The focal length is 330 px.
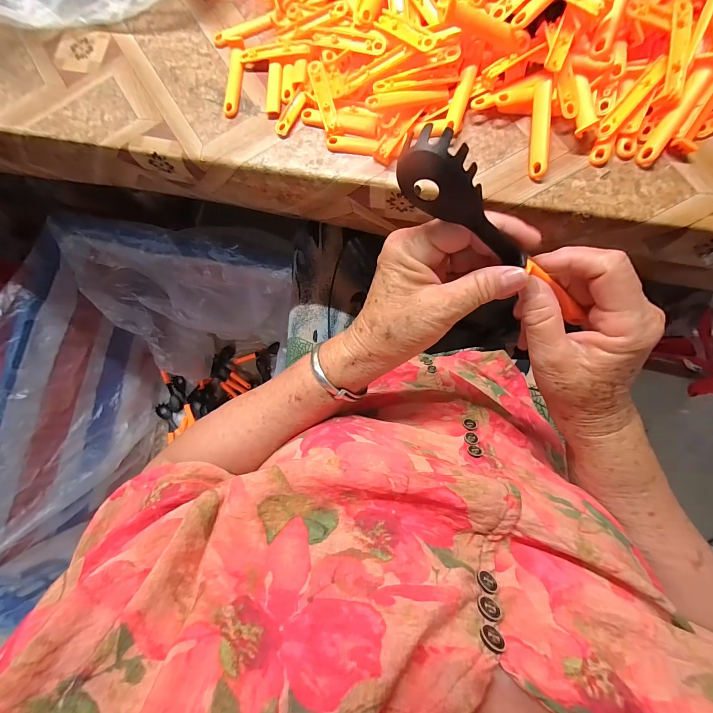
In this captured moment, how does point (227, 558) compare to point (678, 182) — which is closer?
point (227, 558)

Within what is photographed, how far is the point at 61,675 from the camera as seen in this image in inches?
4.76

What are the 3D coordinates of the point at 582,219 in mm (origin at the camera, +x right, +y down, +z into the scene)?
(195, -118, 282)

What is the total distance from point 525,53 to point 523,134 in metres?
0.061

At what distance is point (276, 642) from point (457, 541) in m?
0.107

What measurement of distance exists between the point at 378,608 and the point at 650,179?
1.218ft

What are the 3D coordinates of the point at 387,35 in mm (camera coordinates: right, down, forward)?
(28, -287, 292)

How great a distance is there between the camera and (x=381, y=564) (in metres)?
0.168

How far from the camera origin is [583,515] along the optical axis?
21.6 centimetres

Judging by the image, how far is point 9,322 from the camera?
0.647 meters

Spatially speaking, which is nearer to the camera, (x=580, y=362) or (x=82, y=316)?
(x=580, y=362)

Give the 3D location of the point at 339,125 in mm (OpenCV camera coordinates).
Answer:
(-16, -218, 307)

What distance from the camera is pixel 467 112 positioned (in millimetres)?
297

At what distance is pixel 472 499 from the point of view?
18.2cm

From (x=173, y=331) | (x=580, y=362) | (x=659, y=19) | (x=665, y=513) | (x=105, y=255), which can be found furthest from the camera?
(x=173, y=331)

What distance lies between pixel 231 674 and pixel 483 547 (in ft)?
0.453

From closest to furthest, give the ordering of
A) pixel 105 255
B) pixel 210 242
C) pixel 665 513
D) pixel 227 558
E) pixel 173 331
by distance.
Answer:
pixel 227 558 → pixel 665 513 → pixel 210 242 → pixel 105 255 → pixel 173 331

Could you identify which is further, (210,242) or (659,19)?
(210,242)

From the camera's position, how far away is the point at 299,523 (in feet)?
0.604

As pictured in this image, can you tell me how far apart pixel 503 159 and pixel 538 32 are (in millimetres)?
99

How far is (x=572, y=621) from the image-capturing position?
0.549 feet

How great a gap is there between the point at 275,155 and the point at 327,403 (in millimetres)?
251

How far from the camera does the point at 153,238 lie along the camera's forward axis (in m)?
0.658
